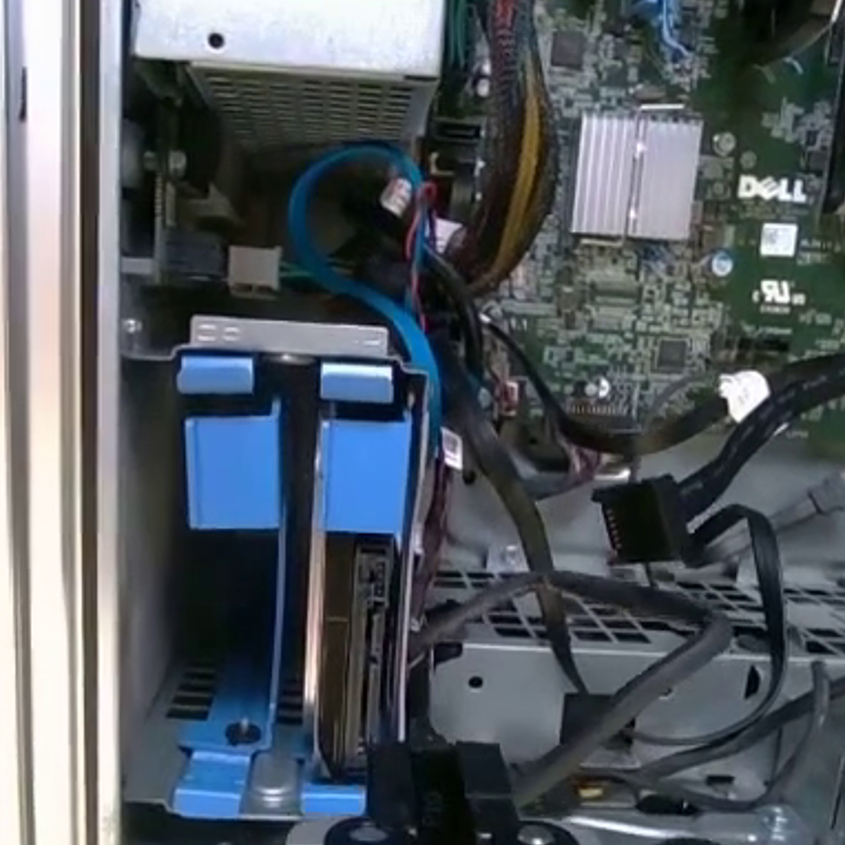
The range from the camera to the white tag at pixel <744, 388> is 0.23 m.
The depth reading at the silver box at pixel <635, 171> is 0.31 m.
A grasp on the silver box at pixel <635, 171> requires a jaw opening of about 0.04 m.
